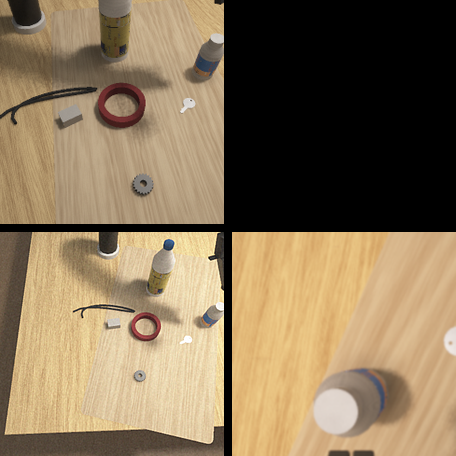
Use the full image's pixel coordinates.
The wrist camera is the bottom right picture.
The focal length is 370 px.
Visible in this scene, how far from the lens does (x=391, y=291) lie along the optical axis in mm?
345

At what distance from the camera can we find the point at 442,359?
333 millimetres

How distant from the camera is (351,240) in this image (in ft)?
1.17

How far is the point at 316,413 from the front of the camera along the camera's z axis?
24.9cm

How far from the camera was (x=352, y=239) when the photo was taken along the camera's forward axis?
0.35 m

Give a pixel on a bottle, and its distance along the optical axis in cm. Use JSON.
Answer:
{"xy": [349, 402], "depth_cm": 24.4}
